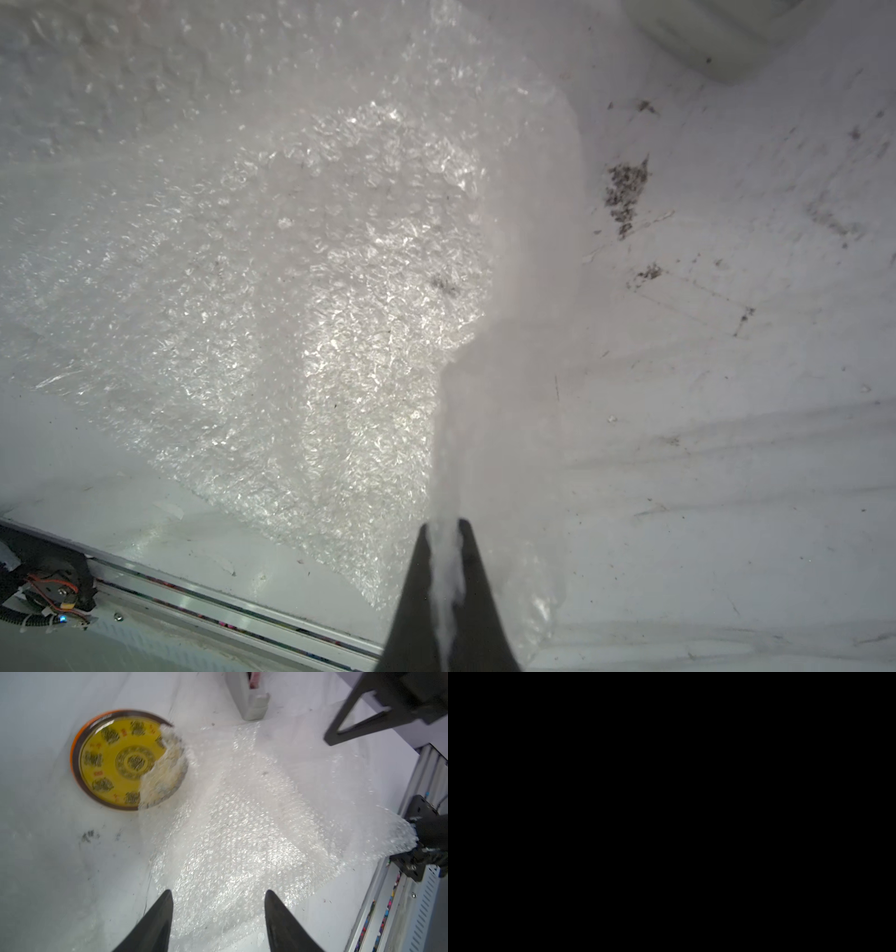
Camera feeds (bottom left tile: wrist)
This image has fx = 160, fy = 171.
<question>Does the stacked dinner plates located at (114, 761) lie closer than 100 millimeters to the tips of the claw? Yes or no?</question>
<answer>No.</answer>
